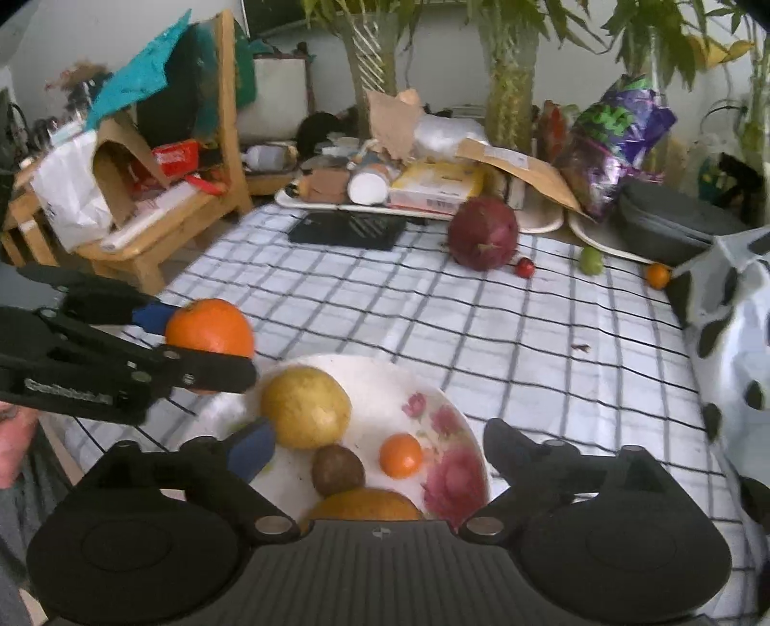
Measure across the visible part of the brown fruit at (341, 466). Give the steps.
Actual size ≈ 3.1 cm
Edge pixels: (311, 476), (361, 461)
Size in the image = √((361 - 311)² + (476 - 461)²) = 52 px
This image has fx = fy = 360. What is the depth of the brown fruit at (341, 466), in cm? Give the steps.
Depth = focal length × actual size / size in the image = 360 × 3.1 / 52 = 21.5 cm
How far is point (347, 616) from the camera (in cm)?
3.7
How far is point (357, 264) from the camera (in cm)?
39.2
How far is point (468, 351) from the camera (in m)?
0.287
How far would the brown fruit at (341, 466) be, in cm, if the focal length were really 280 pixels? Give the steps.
Depth = focal length × actual size / size in the image = 280 × 3.1 / 52 = 16.7 cm
